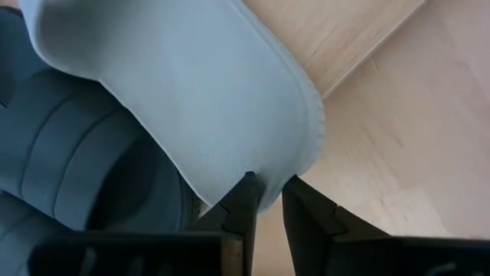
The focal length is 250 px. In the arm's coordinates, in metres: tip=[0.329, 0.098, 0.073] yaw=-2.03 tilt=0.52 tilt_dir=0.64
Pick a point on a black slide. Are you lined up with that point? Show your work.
Black slide: pixel (87, 168)
Going straight down, the gripper lands at: (276, 178)
Gap right in the picture ≈ -0.114 m
Gap up in the picture ≈ -0.003 m
Picture right, in the arm's axes = (cos(yaw), sin(yaw)) = (cos(-2.03), sin(-2.03)) = (-0.443, -0.896)
Picture up, in the arm's axes = (-sin(yaw), cos(yaw)) = (0.896, -0.443)
Move = gap right * picture right + gap up * picture up = -0.114 * (-0.443, -0.896) + (-0.003) * (0.896, -0.443) = (0.048, 0.103) m
Target = tip + move = (0.329, 0.098) + (0.048, 0.103) = (0.377, 0.201) m
Distance to move = sqrt(0.048^2 + 0.103^2) = 0.114 m
Lined up (within 0.02 m)? 0.114 >= 0.02, so no
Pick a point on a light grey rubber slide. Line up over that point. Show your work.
Light grey rubber slide: pixel (186, 57)
Going straight down, the gripper lands at: (276, 178)
Gap right in the picture ≈ -0.067 m
Gap up in the picture ≈ 0.065 m
Picture right, in the arm's axes = (cos(yaw), sin(yaw)) = (cos(-2.03), sin(-2.03)) = (-0.443, -0.896)
Picture up, in the arm's axes = (-sin(yaw), cos(yaw)) = (0.896, -0.443)
Move = gap right * picture right + gap up * picture up = -0.067 * (-0.443, -0.896) + 0.065 * (0.896, -0.443) = (0.088, 0.031) m
Target = tip + move = (0.329, 0.098) + (0.088, 0.031) = (0.417, 0.129) m
Distance to move = sqrt(0.088^2 + 0.031^2) = 0.093 m
Already lined up (within 0.02 m)? 0.093 >= 0.02, so no
